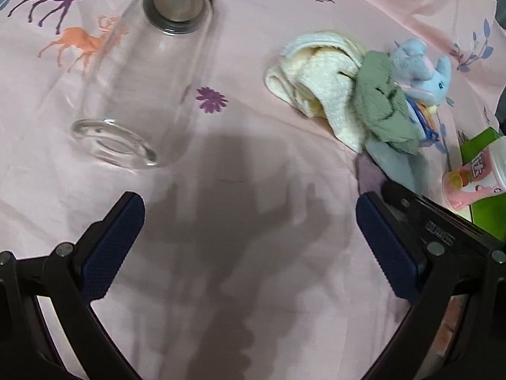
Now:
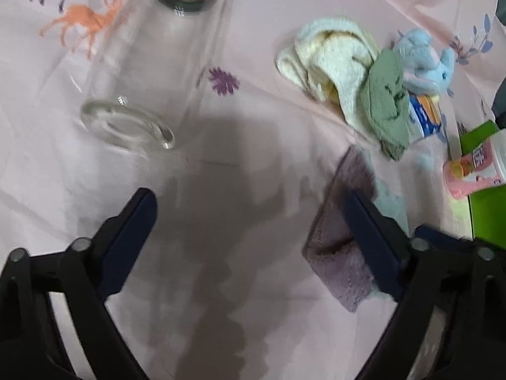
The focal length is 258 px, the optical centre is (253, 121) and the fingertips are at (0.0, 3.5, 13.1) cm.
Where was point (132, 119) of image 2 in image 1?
[119, 139]
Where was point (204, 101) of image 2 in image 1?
[192, 119]
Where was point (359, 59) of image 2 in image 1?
[347, 74]
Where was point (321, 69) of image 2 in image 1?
[305, 85]
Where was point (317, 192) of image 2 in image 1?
[303, 207]
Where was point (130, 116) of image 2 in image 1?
[117, 136]
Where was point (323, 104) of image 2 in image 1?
[312, 120]
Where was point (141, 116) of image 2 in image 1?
[127, 136]
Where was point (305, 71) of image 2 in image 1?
[292, 88]
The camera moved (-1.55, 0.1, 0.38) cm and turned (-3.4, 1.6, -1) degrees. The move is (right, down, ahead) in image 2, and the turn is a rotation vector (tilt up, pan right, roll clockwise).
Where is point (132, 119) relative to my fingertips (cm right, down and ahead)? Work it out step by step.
Same point in image 1: (119, 139)
Lens distortion: too large to triangulate
Depth by eye ≈ 11.5 cm
Right of the camera ≈ -5.8 cm
Down from the camera ≈ -0.1 cm
From the fingertips = (right, down, depth) - fingertips = (-5.8, -0.1, 11.5) - (0.0, 3.5, 13.1) = (-5.8, -3.6, -1.6) cm
Between the fingers? no
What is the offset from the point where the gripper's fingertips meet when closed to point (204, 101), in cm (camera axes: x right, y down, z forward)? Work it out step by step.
Same point in image 1: (192, 119)
Lens distortion: small
Without the rotation = (192, 119) rotated by (3.4, -1.6, 1) degrees = (184, 102)
Parallax in x = 184 - 204 = -20 px
Pixels from centre = 184 - 253 = -69 px
Depth = (focal length * move right - pixels from centre * move ahead) / parallax = (258 * (-1.55) - (-69) * 0.38) / (-20) = (-399.9 - (-26.22)) / (-20) = -373.68 / (-20) = 18.7 cm
Right of the camera = (x - centre x) * depth / focal length = (204 - 253) * 18.7 / 258 = -3.6 cm
Down from the camera = (y - centre y) * depth / focal length = (101 - 121) * 18.7 / 258 = -1.4 cm
From the fingertips = (right, down, depth) - fingertips = (-3.6, -1.4, 18.7) - (0.0, 3.5, 13.1) = (-3.6, -4.9, 5.6) cm
Between the fingers? no
